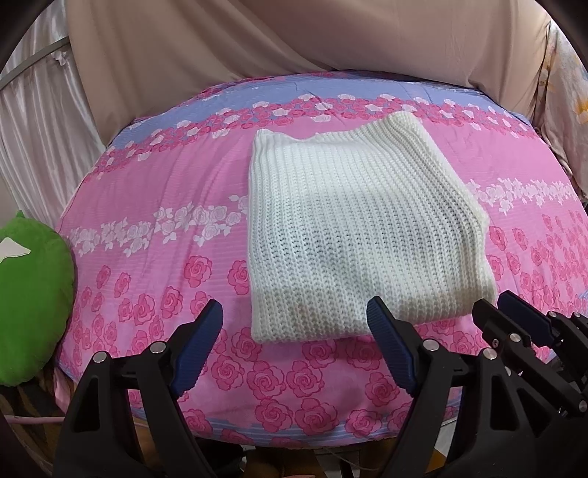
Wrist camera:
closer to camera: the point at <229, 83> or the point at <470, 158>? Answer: The closer one is the point at <470, 158>.
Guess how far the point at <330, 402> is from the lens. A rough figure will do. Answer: Maybe 0.15 meters.
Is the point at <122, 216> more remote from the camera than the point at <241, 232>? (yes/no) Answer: yes
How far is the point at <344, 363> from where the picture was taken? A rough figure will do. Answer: It's roughly 0.17 meters from the lens.
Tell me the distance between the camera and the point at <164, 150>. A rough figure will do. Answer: Estimated at 0.40 meters.
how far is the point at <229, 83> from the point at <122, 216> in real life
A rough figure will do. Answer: It's about 0.55 meters.
